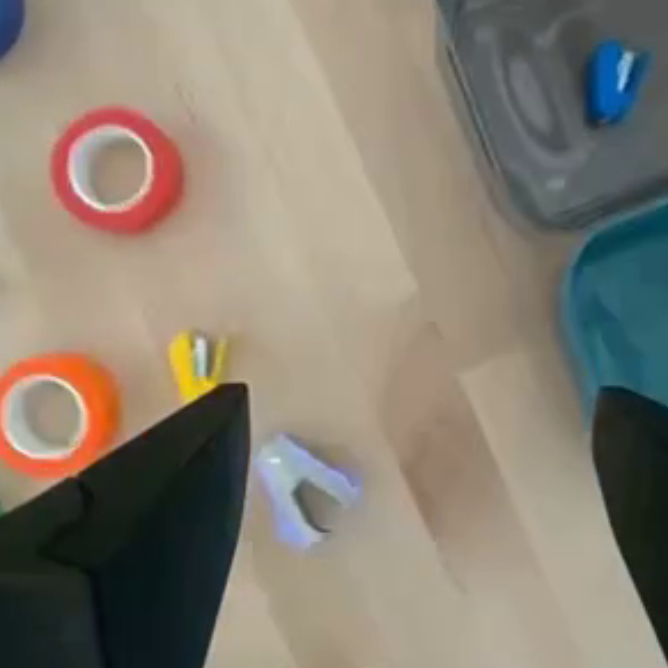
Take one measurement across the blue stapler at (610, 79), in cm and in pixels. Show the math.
Physical span ≈ 4.3 cm
Endpoints: (592, 124), (626, 44)
Span in pixels = sqrt((626 - 592)^2 + (124 - 44)^2) = 87 px
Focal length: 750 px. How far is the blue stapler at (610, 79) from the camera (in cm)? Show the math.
Depth = focal length * physical span / span in pixels = 750 * 4.3 / 87 = 37.1 cm
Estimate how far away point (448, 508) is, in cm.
39.5
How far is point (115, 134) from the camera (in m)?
0.384
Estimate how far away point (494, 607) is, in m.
0.394
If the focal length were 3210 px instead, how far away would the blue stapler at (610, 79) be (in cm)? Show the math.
Depth = focal length * physical span / span in pixels = 3210 * 4.3 / 87 = 158.7 cm
